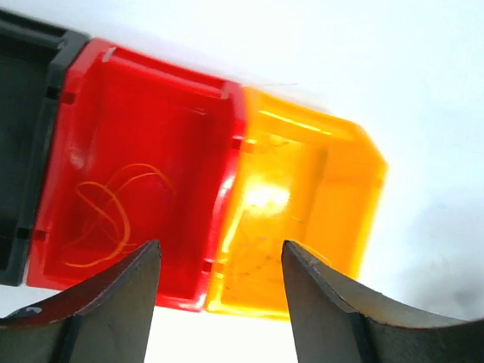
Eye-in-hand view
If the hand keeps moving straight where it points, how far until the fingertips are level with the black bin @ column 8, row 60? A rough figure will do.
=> About 7 inches, forward only.
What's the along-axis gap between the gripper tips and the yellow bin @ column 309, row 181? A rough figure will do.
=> 6 inches more.
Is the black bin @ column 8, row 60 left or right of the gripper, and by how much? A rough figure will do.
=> 7 inches left, approximately.
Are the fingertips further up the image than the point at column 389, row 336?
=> Yes.
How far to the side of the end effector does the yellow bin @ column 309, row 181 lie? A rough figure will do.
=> Just about 3 inches right.
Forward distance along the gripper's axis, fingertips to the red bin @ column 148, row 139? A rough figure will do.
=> 6 inches ahead.
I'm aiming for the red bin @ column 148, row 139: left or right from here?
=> The answer is left.
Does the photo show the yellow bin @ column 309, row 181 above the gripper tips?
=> Yes.
